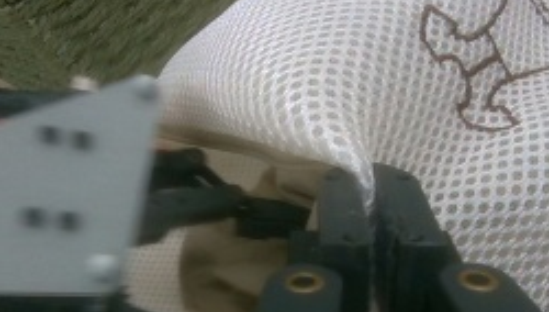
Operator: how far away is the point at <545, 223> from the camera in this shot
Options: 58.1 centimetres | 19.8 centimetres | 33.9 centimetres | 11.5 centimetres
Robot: 11.5 centimetres
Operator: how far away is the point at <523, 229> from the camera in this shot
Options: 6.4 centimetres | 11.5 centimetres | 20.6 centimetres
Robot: 11.5 centimetres
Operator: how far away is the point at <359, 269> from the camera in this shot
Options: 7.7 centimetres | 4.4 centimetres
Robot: 7.7 centimetres
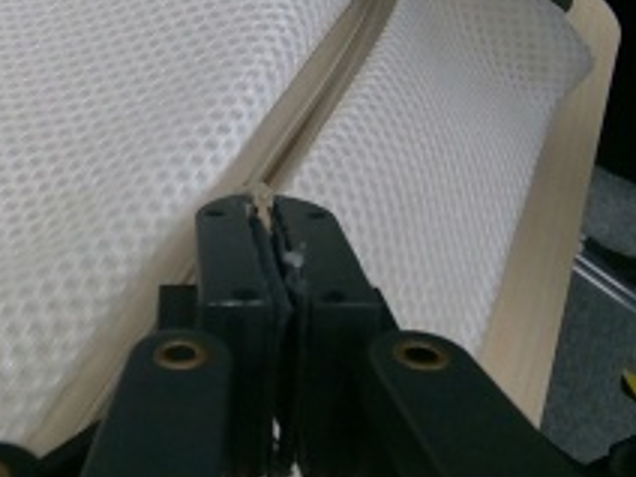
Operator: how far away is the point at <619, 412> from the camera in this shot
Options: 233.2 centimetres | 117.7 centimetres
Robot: 117.7 centimetres
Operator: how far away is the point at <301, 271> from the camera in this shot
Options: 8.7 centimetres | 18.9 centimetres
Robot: 8.7 centimetres
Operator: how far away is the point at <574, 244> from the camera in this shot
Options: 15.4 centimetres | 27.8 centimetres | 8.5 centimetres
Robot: 27.8 centimetres
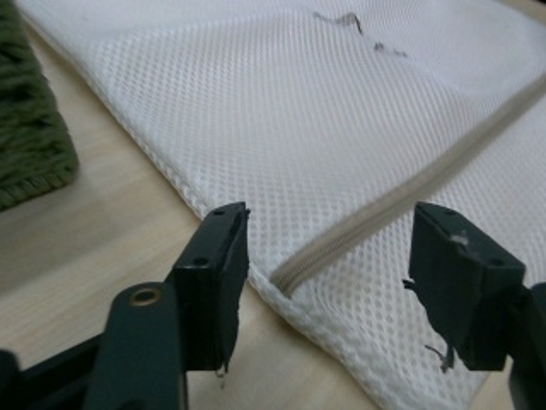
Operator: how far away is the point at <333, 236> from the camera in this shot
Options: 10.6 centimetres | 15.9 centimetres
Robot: 15.9 centimetres
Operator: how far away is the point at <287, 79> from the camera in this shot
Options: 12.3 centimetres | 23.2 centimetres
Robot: 23.2 centimetres
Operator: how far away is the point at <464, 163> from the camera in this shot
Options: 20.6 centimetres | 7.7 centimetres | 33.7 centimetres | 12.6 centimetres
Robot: 20.6 centimetres
